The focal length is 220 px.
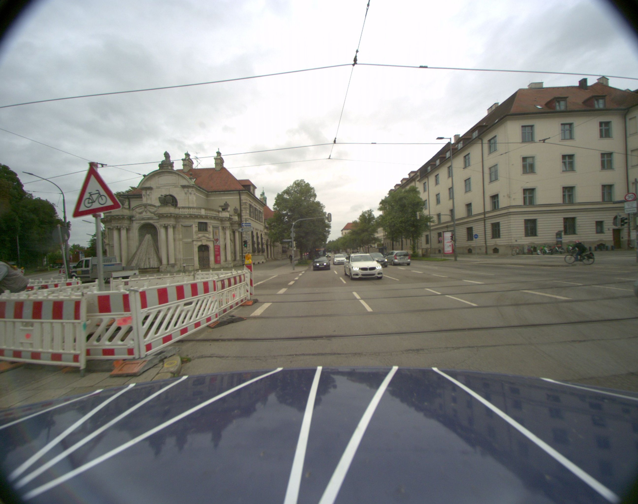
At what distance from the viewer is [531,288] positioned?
9.13m

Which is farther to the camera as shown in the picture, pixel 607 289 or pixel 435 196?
pixel 435 196

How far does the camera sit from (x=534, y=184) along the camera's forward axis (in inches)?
1158

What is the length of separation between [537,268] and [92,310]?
24491 mm

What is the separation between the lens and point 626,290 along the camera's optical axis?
811cm

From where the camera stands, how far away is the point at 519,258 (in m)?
27.4

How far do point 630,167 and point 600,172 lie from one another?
3335 mm

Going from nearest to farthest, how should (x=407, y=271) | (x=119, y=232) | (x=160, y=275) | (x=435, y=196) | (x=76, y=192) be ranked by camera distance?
(x=76, y=192) < (x=407, y=271) < (x=160, y=275) < (x=119, y=232) < (x=435, y=196)

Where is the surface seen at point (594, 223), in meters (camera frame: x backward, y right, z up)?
(-29.40, 35.94, 4.01)

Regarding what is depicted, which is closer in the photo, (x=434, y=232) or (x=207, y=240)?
(x=207, y=240)

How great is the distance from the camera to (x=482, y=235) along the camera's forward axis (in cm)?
3484

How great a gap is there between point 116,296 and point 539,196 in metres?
42.3

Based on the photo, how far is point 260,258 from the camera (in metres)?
43.4

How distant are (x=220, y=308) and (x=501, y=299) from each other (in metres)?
8.81

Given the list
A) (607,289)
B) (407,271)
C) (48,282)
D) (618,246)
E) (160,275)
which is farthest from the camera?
(618,246)

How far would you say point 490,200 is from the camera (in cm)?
3287

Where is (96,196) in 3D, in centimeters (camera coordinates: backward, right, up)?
(-321, -320, 83)

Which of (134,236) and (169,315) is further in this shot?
(134,236)

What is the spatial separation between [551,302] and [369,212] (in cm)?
7119

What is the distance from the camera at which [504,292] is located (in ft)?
27.9

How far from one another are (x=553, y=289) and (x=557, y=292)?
890 mm

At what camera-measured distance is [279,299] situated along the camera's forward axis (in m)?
8.55

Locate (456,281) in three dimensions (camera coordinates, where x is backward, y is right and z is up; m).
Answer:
(-12.01, 7.31, -1.45)
